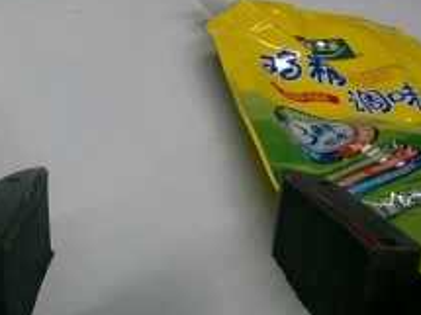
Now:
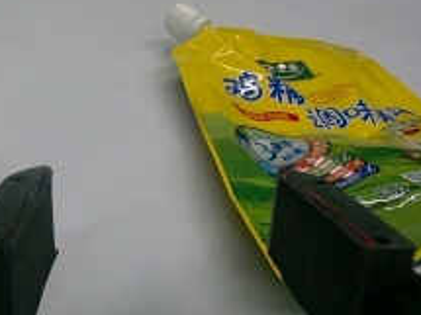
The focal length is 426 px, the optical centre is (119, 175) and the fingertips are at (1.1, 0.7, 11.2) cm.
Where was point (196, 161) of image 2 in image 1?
[233, 142]
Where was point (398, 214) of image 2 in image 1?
out of view
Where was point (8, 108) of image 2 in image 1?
[33, 79]
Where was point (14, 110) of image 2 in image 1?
[39, 81]
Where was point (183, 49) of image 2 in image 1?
[218, 22]
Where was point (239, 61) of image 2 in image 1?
[278, 37]
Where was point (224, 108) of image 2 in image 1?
[262, 87]
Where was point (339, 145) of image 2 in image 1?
[387, 131]
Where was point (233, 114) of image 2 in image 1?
[271, 94]
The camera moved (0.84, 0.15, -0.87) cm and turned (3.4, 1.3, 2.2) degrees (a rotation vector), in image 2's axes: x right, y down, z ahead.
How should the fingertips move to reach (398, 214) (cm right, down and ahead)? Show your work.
Same point in image 1: out of view, so can't triangulate
Depth ≈ 12.9 cm
Right of the camera ≈ 8.6 cm
Down from the camera ≈ 1.2 cm
From the fingertips = (right, down, depth) - fingertips = (8.6, 1.2, 12.9) - (1.1, 0.7, 11.2) = (7.5, 0.5, 1.7) cm
Between the fingers? no
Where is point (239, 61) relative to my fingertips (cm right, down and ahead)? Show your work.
Same point in image 1: (278, 37)
Lens distortion: small
With the camera's turn undone = (278, 37) rotated by (-3.4, -1.3, -2.2) degrees = (260, 60)
Shift in x = 260 - 239 = 21 px
Pixels from centre = 260 - 119 = 141 px
Depth = (focal length * move right - pixels from centre * move ahead) / shift = (426 * 0.84 - 141 * (-0.87)) / 21 = (357.84 - (-122.67)) / 21 = 480.51 / 21 = 22.9 cm
Right of the camera = (x - centre x) * depth / focal length = (239 - 119) * 22.9 / 426 = 6.5 cm
Down from the camera = (y - centre y) * depth / focal length = (61 - 175) * 22.9 / 426 = -6.1 cm
From the fingertips = (right, down, depth) - fingertips = (6.5, -6.1, 22.9) - (1.1, 0.7, 11.2) = (5.4, -6.8, 11.7) cm
Between the fingers? no
